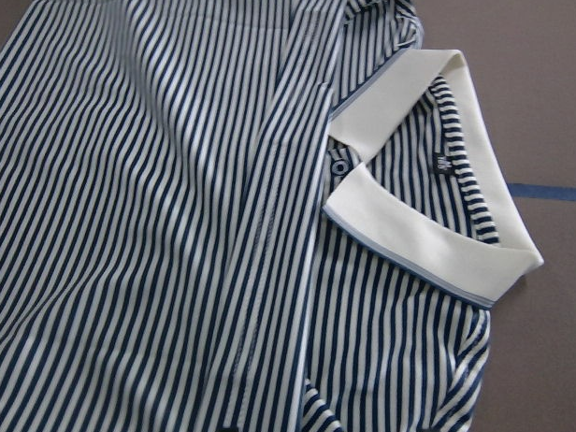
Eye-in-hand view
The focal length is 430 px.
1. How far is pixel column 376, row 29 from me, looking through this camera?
Roughly 33.3 cm
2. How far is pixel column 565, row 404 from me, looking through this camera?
Roughly 21.5 cm
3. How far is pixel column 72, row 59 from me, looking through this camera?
Roughly 32.2 cm
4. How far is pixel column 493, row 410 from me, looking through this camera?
Roughly 21.4 cm
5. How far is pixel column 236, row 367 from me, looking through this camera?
Roughly 21.7 cm
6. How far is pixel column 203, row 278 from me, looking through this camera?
Roughly 23.9 cm
